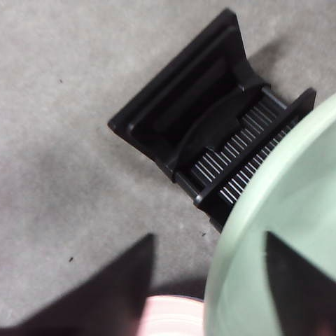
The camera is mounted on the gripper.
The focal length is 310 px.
The gripper should point straight at the green plate at (328, 190). How far must it move in each in-plane direction in centimetres?
5.6 right; 0.8 up
Compute the displacement from the fingertips to the rack at (182, 119) in the end-effector frame. (in centimetres)
2.0 left; 1.9 up; 13.6 forward
How far in front of the tool tip does the green plate at (328, 190) sit along the approach axis, ignoring sideways offset in centimetres? Number only.
3.2
